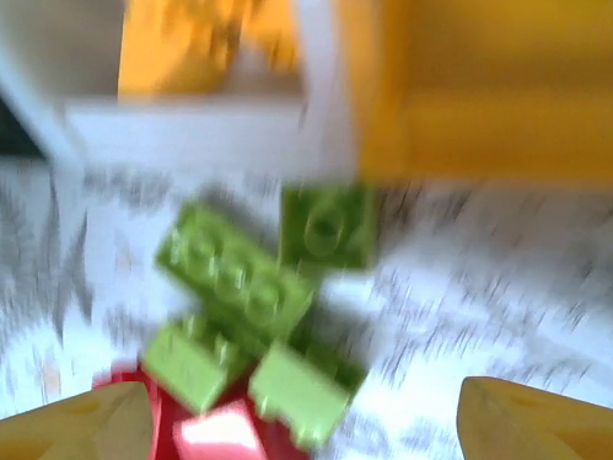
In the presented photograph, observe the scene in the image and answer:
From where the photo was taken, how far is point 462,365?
173 millimetres

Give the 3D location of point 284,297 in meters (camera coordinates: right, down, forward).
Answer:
(-0.008, 0.025, 0.181)

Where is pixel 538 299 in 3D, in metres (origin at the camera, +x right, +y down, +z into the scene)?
(0.080, 0.024, 0.166)

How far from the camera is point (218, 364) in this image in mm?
168

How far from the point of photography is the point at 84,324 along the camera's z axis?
22.2 centimetres

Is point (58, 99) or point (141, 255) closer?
point (58, 99)

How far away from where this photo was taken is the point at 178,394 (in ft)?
0.56

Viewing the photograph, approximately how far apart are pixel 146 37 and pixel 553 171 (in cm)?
14.3

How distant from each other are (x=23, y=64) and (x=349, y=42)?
11.3cm

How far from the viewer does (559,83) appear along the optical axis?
0.16 meters

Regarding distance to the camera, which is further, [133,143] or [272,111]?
[133,143]

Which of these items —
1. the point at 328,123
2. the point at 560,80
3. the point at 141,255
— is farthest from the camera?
the point at 141,255

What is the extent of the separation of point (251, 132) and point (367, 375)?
10.0 centimetres

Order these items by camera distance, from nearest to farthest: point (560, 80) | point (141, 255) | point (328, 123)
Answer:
point (328, 123) < point (560, 80) < point (141, 255)

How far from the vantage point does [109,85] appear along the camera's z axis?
0.637ft

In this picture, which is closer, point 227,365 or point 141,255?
point 227,365

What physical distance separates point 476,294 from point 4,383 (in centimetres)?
22.7

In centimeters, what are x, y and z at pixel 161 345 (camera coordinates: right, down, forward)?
(-5.2, 4.1, 17.3)

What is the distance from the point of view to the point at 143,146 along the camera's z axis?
17.0cm

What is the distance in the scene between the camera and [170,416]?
174 mm

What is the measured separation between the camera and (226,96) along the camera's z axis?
197 mm

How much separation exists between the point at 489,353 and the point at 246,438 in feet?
0.29

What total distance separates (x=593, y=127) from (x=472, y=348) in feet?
0.28
